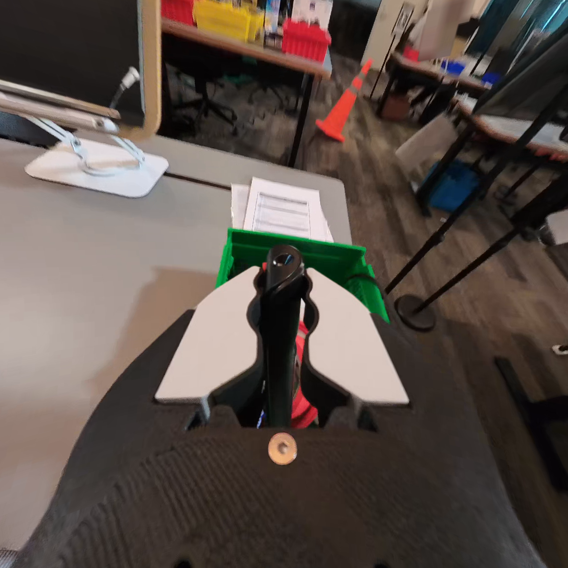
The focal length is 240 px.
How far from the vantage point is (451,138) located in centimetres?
207.2

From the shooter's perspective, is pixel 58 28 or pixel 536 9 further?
pixel 536 9

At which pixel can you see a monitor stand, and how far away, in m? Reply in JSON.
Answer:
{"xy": [95, 166], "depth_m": 0.500}

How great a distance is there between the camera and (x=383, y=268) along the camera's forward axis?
1.599 m

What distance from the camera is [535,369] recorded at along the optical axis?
1.340m

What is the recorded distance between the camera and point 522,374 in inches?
51.36

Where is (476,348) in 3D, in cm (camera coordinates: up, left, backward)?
(-36.5, -108.1, -134.0)

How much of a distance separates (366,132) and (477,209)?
5.498ft

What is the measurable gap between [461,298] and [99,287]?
1887mm

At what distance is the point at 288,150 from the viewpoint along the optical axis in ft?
7.696

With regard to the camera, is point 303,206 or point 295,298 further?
point 303,206

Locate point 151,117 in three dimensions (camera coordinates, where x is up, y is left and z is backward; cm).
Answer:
(26.0, 20.7, -37.2)

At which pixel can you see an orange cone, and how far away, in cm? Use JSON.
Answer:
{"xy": [341, 107], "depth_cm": 254.0}

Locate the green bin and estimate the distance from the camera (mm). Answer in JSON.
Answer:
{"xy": [335, 256], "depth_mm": 382}

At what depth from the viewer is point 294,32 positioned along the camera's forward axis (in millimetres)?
1287

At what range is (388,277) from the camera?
155.4 centimetres

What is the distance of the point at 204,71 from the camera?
1.829 metres

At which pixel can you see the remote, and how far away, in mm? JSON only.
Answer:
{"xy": [281, 325], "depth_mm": 129}

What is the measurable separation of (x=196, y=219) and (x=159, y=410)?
474mm

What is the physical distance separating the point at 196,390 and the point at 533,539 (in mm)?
1520
